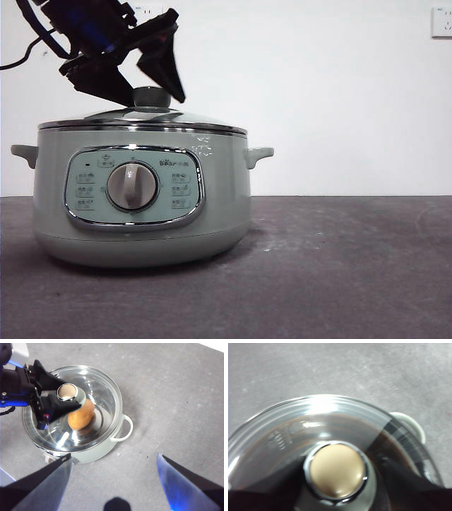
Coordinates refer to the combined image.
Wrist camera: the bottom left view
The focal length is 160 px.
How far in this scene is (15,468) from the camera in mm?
460

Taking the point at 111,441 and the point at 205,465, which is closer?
the point at 111,441

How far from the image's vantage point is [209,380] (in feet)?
1.87

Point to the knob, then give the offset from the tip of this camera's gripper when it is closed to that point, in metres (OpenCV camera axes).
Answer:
[67,392], offset (-0.099, -0.098, 0.197)

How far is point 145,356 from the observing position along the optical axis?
24.43 inches

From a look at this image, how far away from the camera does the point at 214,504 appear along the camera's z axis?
6.8 centimetres

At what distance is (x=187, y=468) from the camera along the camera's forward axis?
1.496 ft

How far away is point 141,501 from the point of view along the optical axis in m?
0.42

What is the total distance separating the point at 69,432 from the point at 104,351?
37.3 centimetres

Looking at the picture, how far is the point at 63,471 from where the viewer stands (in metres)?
0.11

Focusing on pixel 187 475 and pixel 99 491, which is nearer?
pixel 187 475

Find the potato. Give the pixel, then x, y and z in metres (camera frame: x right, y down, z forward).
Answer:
(81, 416), at (-0.086, -0.026, 0.407)

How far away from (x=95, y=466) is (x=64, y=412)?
0.20 meters

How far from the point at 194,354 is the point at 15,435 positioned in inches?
27.91

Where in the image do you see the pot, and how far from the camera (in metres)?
[105,448], 0.398 metres

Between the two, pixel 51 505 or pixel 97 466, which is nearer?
pixel 51 505

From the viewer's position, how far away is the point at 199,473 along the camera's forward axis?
45.0 centimetres

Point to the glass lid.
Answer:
(100, 390)

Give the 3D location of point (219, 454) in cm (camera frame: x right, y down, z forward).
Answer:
(30.9, 8.4, 46.9)

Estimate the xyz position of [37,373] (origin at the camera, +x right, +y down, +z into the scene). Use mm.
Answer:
(-158, -107, 322)

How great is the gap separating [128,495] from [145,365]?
0.46m
